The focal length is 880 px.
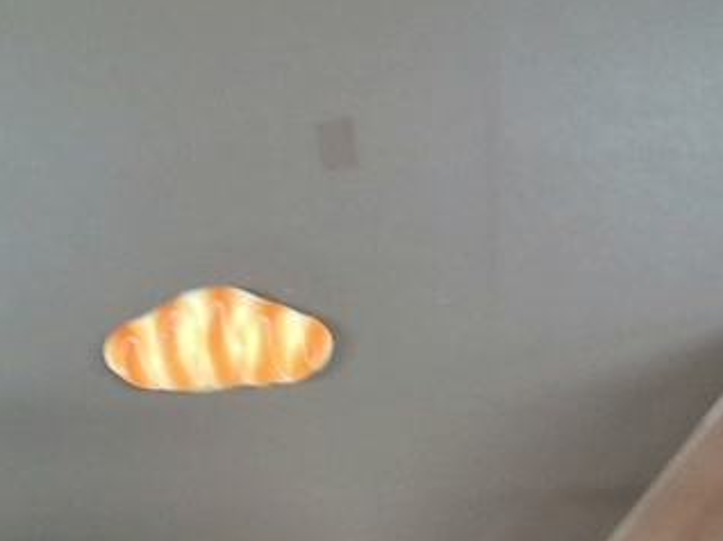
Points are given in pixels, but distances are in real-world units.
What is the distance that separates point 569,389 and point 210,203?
0.834 feet

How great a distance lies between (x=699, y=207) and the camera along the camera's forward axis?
0.56 metres

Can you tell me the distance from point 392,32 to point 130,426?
0.29m

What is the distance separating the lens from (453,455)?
0.56 m

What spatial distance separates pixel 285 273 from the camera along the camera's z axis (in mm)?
555

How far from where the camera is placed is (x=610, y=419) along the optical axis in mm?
560

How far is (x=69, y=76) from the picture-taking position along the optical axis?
55.1 cm

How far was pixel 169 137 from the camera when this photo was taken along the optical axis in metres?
0.55

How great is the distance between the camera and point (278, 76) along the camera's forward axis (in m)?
0.55

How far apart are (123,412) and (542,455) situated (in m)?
0.27

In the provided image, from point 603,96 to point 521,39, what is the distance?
6.1 centimetres

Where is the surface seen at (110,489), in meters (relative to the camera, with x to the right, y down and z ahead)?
(-0.162, 0.141, 0.554)

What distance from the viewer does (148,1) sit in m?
0.55

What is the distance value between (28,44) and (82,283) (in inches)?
5.70

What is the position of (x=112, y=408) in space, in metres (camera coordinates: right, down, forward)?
(-0.158, 0.088, 0.553)

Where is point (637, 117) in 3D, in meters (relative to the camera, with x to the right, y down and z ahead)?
(0.169, -0.092, 0.557)

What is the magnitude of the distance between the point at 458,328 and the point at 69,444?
0.847 ft

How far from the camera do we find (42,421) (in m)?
0.55
